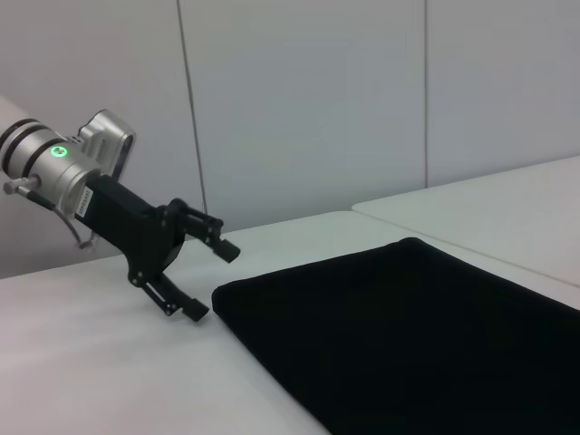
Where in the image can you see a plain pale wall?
x=299, y=101
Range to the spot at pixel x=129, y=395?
409 millimeters.
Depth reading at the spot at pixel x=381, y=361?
The spot at pixel x=381, y=361 sits about 416 millimeters away.
